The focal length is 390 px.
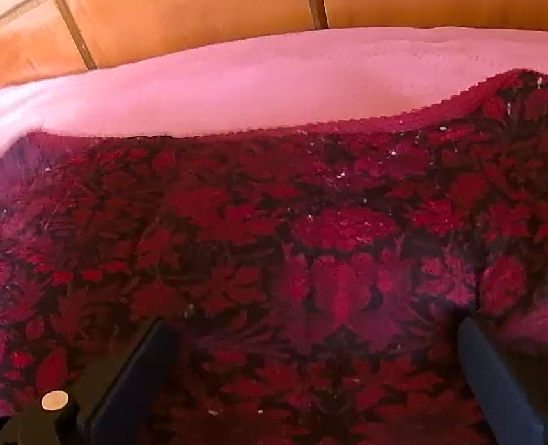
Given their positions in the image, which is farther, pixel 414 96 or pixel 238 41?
pixel 238 41

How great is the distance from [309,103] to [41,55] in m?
0.486

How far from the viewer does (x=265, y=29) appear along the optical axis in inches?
17.76

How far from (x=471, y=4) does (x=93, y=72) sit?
20.99 inches

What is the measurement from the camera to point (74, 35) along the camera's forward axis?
1.618 feet

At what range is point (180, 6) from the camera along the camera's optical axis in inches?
17.29

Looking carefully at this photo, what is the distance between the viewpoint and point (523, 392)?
0.070m

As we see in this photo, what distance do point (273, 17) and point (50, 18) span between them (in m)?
0.345

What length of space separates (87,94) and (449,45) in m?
0.463

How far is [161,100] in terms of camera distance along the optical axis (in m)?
0.420

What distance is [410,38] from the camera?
0.362 m

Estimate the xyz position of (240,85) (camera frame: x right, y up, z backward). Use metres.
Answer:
(-0.037, 0.141, -0.392)

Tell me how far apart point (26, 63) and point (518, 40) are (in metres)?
0.720

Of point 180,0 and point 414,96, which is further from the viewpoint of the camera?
point 180,0

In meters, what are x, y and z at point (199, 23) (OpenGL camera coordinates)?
(-0.100, 0.253, -0.457)

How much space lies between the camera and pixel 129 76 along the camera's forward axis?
0.480m

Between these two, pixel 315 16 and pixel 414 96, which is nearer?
pixel 414 96

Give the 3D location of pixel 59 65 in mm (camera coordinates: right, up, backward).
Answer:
(-358, 251, -542)

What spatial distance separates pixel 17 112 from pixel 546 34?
771 millimetres

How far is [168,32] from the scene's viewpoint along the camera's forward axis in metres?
0.474

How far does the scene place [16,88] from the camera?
0.590 metres
